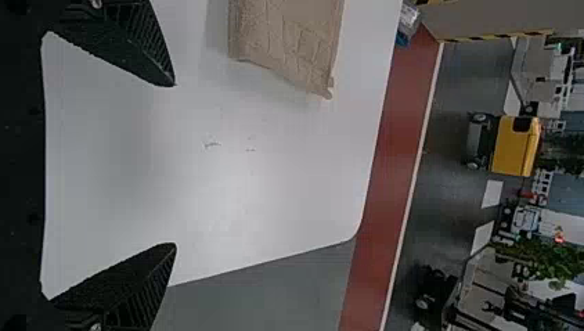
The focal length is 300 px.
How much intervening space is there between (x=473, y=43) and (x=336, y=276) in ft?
10.310

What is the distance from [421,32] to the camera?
2378 mm

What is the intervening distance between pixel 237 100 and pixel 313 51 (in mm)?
115

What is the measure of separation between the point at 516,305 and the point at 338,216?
7303 mm

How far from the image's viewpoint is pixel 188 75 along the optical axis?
0.856ft

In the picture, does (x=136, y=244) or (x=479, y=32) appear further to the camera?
(x=479, y=32)

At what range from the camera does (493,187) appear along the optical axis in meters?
6.042

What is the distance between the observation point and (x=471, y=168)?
4353 millimetres

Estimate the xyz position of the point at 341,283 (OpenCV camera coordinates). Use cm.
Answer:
(35.4, 84.9, 216.3)

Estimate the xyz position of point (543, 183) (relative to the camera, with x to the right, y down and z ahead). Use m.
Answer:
(8.008, 0.574, 9.378)

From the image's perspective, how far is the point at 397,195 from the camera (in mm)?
2631

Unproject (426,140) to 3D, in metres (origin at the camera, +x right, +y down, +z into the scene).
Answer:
(1.314, -0.243, 2.898)

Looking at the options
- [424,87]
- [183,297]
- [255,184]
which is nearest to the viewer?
[255,184]

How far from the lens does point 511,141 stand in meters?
3.639

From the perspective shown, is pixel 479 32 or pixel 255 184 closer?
pixel 255 184

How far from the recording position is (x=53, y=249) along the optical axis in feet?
0.706

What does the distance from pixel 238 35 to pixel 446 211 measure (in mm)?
4184

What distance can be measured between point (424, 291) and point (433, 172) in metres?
1.638

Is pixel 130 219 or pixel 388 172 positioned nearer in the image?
pixel 130 219

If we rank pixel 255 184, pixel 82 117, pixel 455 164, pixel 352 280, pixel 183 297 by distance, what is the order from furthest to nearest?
pixel 455 164, pixel 352 280, pixel 183 297, pixel 255 184, pixel 82 117

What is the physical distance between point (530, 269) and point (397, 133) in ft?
22.845

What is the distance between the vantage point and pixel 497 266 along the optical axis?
731.4 centimetres

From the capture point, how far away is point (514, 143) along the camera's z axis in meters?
3.623
